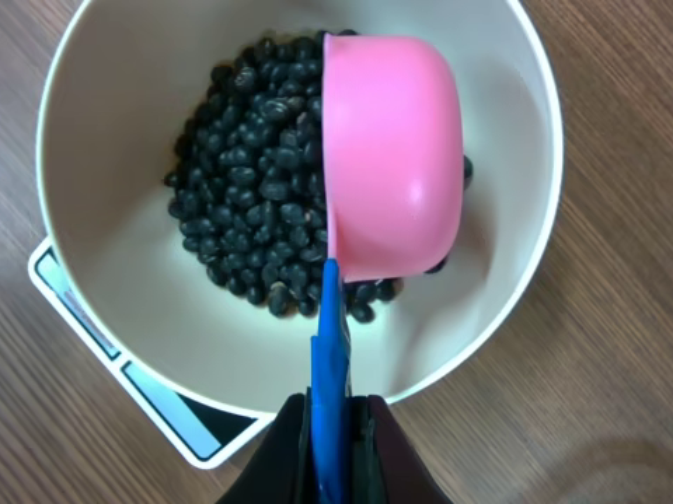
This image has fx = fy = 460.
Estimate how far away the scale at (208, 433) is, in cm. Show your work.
Actual size ≈ 14.4 cm
Endpoints: (31, 279), (239, 448)
Size in pixels = sqrt((239 - 31)^2 + (448 - 279)^2) = 268 px
Depth = focal length * actual size / size in pixels = 460 * 14.4 / 268 = 24.7 cm
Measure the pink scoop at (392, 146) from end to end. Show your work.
Actual size ≈ 7.0 cm
Endpoints: (392, 37), (392, 276)
Size in pixels = 276 - 37 = 239 px
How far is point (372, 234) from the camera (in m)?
0.126
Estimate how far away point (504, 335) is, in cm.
24.0
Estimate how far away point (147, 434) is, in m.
0.259
